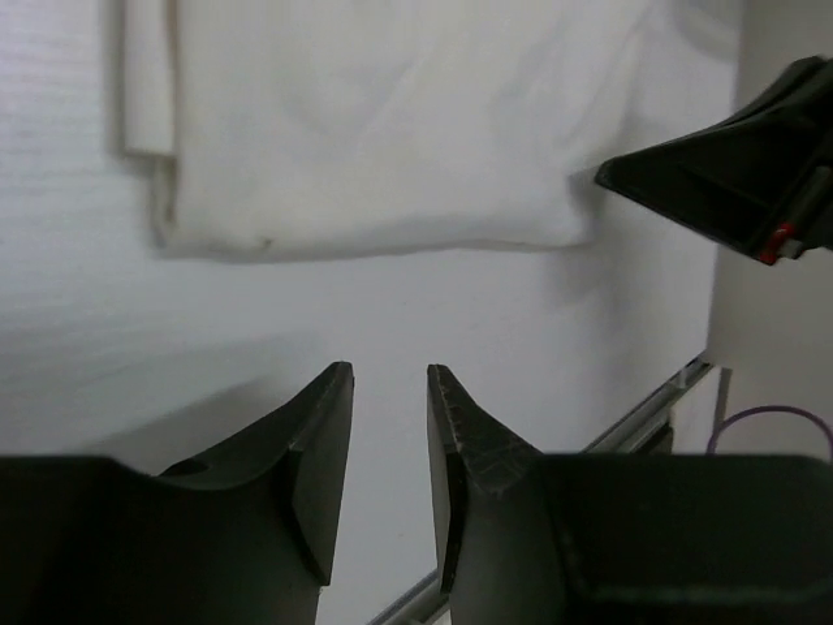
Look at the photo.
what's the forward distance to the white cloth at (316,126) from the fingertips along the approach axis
0.084 metres
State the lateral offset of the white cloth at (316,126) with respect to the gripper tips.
left: 0.027 metres
